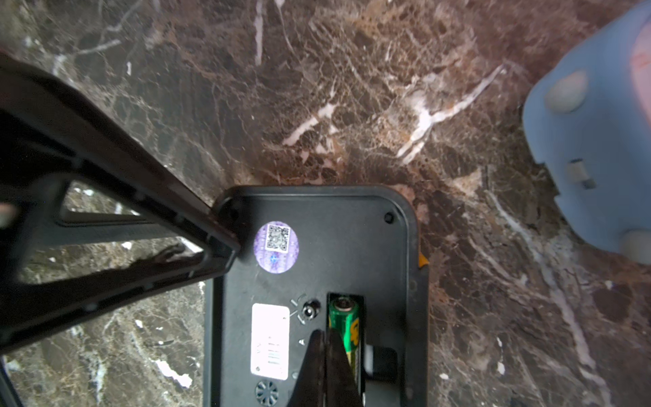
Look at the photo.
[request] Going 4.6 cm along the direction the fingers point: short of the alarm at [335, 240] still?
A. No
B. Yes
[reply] A
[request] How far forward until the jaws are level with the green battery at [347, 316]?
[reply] 0.7 cm
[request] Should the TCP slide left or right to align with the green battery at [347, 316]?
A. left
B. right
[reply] B
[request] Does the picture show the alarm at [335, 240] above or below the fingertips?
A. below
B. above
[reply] B
